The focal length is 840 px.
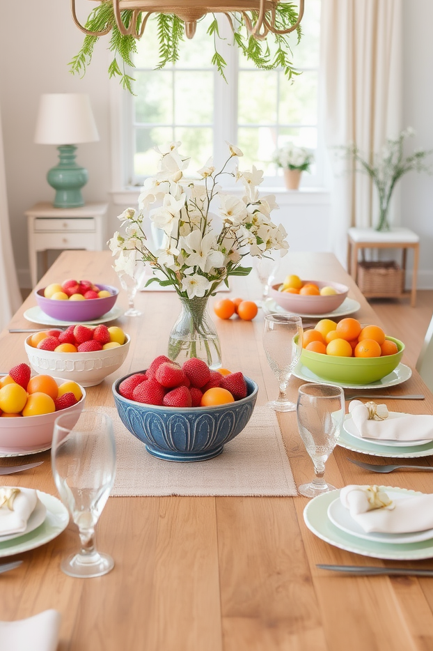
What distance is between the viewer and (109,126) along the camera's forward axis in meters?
5.75

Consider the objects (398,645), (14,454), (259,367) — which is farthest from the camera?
(259,367)

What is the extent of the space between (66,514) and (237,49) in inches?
182

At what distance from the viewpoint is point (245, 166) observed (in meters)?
5.96

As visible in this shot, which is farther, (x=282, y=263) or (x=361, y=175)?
(x=361, y=175)

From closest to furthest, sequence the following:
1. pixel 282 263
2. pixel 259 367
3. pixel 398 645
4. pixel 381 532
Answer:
pixel 398 645, pixel 381 532, pixel 259 367, pixel 282 263

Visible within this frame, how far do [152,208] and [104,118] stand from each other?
955 millimetres

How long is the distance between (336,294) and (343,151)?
353cm

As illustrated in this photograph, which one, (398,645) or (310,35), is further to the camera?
(310,35)

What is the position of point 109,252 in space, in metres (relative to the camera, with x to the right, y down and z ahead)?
(-0.46, -0.32, 3.63)

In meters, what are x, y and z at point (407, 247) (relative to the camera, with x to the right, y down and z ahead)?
(1.28, -0.52, 5.68)

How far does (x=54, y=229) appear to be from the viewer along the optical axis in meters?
5.32

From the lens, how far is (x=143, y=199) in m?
1.77

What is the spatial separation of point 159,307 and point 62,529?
56.5 inches

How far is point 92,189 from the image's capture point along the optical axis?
5.88m

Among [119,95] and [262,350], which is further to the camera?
[119,95]

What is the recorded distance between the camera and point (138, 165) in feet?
19.5

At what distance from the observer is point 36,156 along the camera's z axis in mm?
5765

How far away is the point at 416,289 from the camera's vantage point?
5.89 metres

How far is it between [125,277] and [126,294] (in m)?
0.31

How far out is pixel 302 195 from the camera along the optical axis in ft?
19.3

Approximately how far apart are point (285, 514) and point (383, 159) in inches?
185

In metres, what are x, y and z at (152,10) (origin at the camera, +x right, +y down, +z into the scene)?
(-0.13, -0.64, 1.69)
